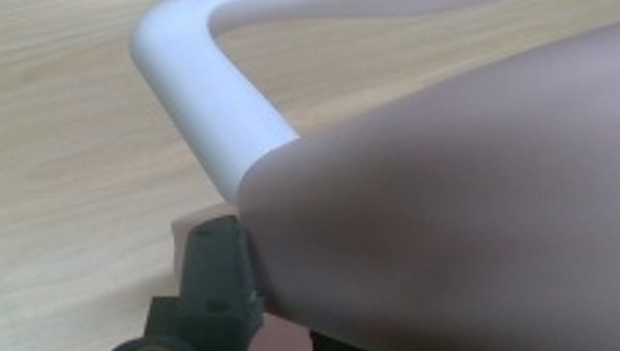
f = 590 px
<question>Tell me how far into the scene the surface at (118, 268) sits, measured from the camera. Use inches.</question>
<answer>12.0 inches.</answer>
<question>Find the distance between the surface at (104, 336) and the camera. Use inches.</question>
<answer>It's 11.4 inches away.</answer>
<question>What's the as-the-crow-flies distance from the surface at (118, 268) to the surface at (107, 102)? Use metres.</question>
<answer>That's roughly 0.102 metres.</answer>
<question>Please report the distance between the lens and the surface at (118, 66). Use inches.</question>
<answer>I'd estimate 13.9 inches.</answer>
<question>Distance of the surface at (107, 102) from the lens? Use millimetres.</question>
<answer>It's about 343 millimetres away.</answer>
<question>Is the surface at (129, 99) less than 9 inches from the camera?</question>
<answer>No.</answer>
